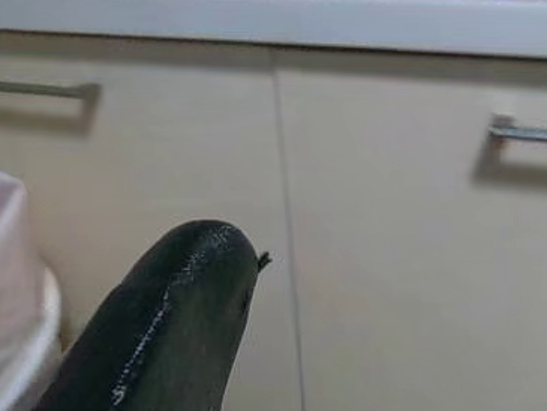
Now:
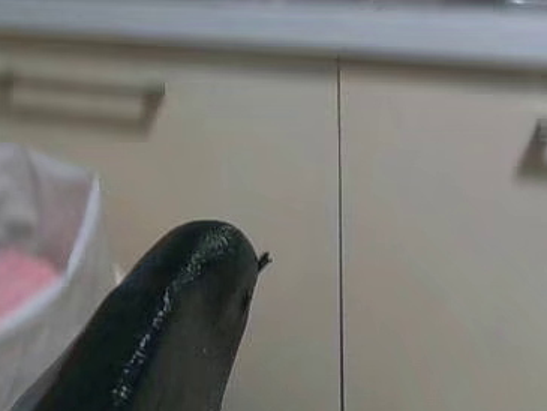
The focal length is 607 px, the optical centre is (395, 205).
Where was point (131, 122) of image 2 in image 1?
[70, 123]
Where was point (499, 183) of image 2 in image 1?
[457, 188]
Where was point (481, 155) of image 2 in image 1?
[435, 156]
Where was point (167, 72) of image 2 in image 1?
[106, 69]
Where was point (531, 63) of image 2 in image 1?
[483, 51]
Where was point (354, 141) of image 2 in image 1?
[298, 142]
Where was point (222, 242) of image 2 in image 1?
on the gripper
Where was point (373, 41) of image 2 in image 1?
[309, 30]
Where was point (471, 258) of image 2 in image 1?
[431, 272]
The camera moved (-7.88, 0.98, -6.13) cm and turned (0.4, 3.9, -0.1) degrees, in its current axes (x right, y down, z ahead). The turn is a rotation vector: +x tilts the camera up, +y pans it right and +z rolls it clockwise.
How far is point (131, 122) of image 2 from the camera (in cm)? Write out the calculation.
Match in image 1: (70, 123)
Lens distortion: small
Without the rotation = (70, 123) rotated by (-0.4, -3.9, 0.1) degrees = (15, 123)
Shift in x = 15 - 131 = -116 px
Pixels from centre = 15 - 395 = -380 px
Depth = (focal length * move right - pixels from centre * move ahead) / shift = (607 * (-7.88) - (-380) * (-6.13)) / (-116) = (-4783.16 - 2329.4) / (-116) = -7112.56 / (-116) = 61.3 cm
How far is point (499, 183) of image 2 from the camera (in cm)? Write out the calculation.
Match in image 1: (457, 188)
Lens distortion: small
Without the rotation = (457, 188) rotated by (-0.4, -3.9, 0.1) degrees = (415, 192)
Shift in x = 415 - 499 = -84 px
Pixels from centre = 415 - 395 = 20 px
Depth = (focal length * move right - pixels from centre * move ahead) / shift = (607 * (-7.88) - 20 * (-6.13)) / (-84) = (-4783.16 - (-122.6)) / (-84) = -4660.56 / (-84) = 55.5 cm
